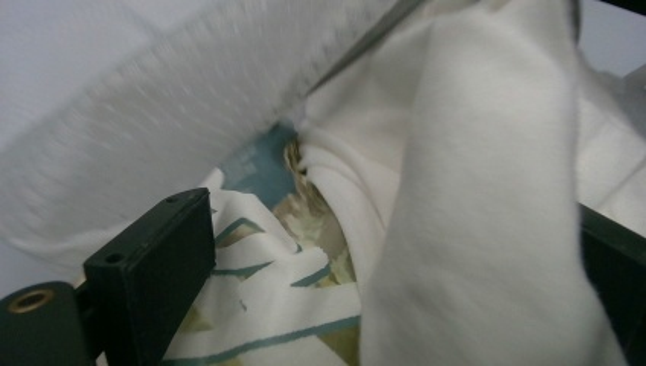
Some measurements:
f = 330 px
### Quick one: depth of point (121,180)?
About 17.0 centimetres.

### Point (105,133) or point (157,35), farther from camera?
Point (157,35).

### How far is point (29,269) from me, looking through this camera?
About 13.3 centimetres.

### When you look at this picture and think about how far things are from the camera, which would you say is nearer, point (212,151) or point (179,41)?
Point (212,151).

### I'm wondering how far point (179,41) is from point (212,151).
About 10.4 centimetres.

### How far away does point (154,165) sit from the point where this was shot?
About 17.6 centimetres.

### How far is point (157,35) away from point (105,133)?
About 9.4 centimetres.

